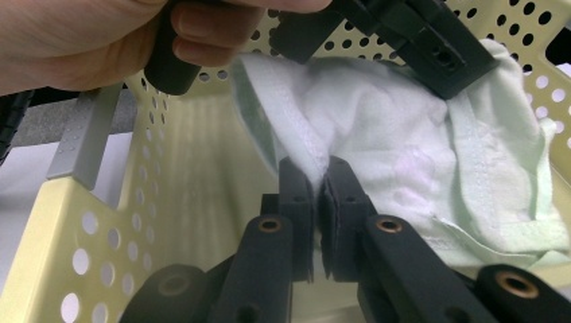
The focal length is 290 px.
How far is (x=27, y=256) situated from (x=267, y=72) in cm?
9.5

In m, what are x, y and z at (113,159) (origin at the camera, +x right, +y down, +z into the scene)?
(-0.130, -0.001, 0.221)

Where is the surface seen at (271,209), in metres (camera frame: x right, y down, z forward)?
(-0.004, 0.014, 0.082)

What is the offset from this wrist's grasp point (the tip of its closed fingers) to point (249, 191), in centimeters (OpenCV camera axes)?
(-3.2, 1.4, 8.1)

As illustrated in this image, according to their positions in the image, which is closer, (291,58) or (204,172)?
(291,58)

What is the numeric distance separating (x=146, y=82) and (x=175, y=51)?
7.5 cm

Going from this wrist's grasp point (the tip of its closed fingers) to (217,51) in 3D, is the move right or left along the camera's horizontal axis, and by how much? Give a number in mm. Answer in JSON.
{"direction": "left", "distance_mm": 38}

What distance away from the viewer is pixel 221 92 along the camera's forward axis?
0.817 feet

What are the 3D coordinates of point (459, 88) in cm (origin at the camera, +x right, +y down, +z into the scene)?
(6.6, -2.8, 11.0)

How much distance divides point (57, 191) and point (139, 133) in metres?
0.07

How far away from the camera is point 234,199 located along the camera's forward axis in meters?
0.19

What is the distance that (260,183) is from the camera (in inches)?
7.75

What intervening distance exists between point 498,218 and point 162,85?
0.15 meters

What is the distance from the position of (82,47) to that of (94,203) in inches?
2.32

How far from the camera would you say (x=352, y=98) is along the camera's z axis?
113 millimetres

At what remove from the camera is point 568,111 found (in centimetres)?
19.1

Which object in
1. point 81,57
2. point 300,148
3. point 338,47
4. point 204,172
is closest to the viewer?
point 300,148

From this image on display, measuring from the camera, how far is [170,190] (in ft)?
0.64

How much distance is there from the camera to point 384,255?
0.193ft

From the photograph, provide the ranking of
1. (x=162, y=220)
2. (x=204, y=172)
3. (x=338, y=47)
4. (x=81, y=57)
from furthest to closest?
(x=338, y=47) → (x=204, y=172) → (x=162, y=220) → (x=81, y=57)

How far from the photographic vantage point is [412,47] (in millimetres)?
102

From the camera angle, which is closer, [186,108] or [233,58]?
[233,58]

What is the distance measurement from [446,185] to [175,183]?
16.4 centimetres

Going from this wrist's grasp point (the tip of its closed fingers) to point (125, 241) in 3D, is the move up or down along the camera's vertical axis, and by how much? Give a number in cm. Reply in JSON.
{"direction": "down", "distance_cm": 2.9}

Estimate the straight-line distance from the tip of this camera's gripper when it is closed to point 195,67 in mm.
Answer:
78

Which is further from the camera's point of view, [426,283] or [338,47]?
[338,47]

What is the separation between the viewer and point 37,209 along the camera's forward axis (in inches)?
3.83
